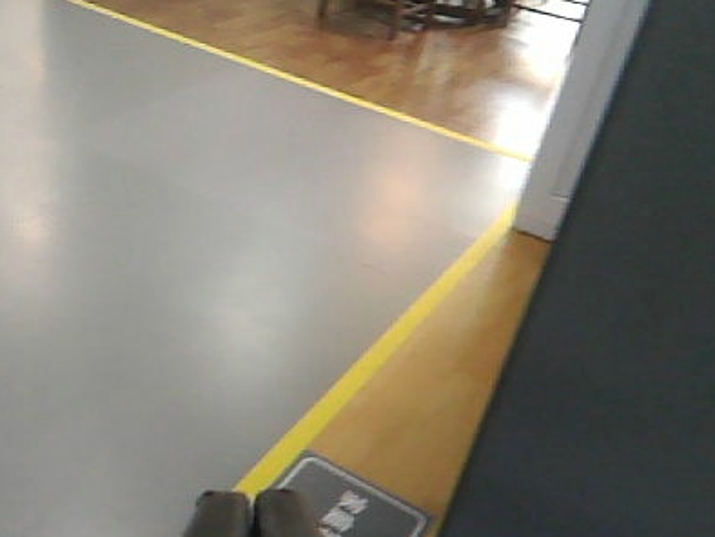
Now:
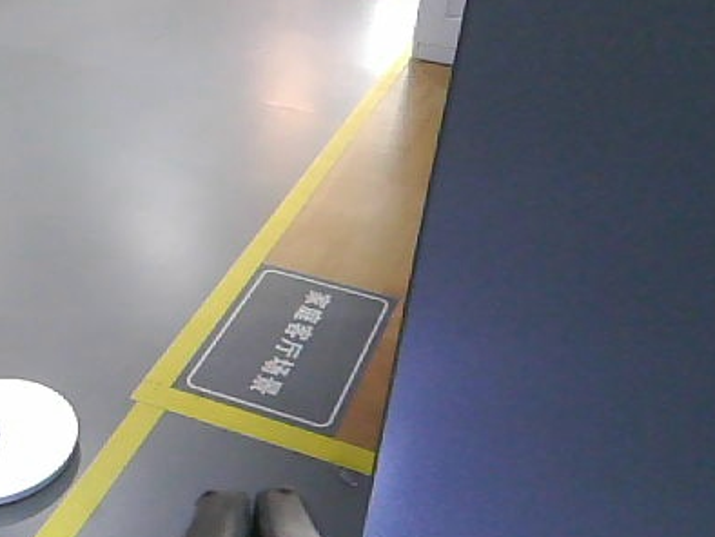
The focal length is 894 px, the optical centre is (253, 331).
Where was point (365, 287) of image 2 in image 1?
[404, 496]
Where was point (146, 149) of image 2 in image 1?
[220, 293]
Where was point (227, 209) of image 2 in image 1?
[285, 377]
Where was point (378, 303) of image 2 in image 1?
[413, 519]
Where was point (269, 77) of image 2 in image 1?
[360, 228]
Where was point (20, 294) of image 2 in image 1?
[60, 444]
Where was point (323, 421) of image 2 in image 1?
out of view
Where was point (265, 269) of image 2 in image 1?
[307, 456]
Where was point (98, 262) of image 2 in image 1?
[144, 418]
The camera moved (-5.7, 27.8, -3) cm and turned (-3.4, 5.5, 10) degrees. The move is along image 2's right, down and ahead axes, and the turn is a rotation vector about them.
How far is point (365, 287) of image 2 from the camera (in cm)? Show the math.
In image 1: (404, 496)
Lens distortion: small
With the camera's turn undone = (404, 496) rotated by (3.4, -5.5, -10) degrees = (338, 420)
Parallax in y = 420 − 287 = 133 px
Pixels from centre = 420 − 331 = 89 px
Depth = (focal length × move down − pixels from centre × move ahead) ÷ parallax = (894 × 27.8 − 89 × (-3)) ÷ 133 = (24853.2 − (-267)) ÷ 133 = 25120.2 ÷ 133 = 188.9 cm
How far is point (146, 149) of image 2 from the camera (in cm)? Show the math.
In image 1: (220, 293)
Lens distortion: small
With the camera's turn undone = (220, 293) rotated by (3.4, -5.5, -10) degrees = (123, 253)
Parallax in y = 253 − 149 = 104 px
Pixels from centre = 253 − 331 = -78 px
Depth = (focal length × move down − pixels from centre × move ahead) ÷ parallax = (894 × 27.8 − (-78) × (-3)) ÷ 104 = (24853.2 − 234) ÷ 104 = 24619.2 ÷ 104 = 236.7 cm
